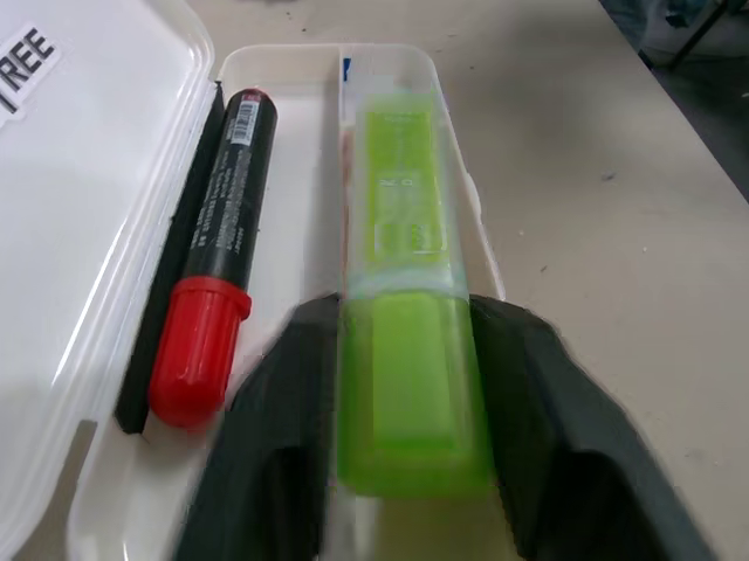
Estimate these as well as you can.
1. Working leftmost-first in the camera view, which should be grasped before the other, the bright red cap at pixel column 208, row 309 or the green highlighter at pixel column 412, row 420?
The bright red cap.
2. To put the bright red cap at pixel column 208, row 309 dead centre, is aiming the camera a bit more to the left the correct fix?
Yes.
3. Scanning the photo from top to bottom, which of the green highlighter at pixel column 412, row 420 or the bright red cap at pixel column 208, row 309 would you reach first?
The bright red cap.
